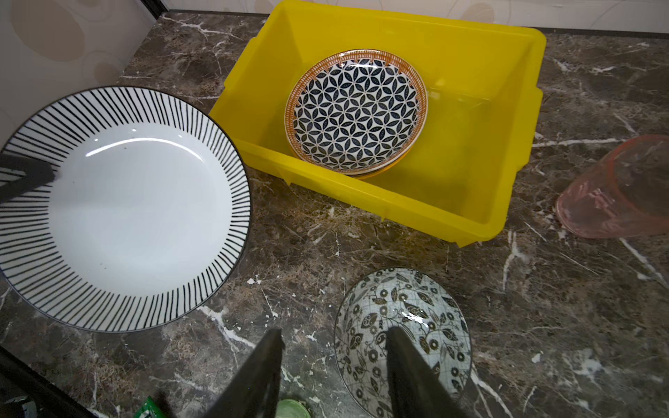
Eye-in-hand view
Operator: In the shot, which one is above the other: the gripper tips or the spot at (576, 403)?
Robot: The gripper tips.
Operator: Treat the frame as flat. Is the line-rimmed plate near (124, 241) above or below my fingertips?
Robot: Above.
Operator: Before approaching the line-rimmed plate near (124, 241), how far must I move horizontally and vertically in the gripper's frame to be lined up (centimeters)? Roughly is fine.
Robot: Left 20 centimeters / down 4 centimeters.
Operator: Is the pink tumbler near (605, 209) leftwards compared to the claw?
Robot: No.
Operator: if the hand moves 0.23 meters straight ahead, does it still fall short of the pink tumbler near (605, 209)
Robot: No.
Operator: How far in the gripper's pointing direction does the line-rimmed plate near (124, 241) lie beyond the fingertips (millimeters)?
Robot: 129 millimeters.
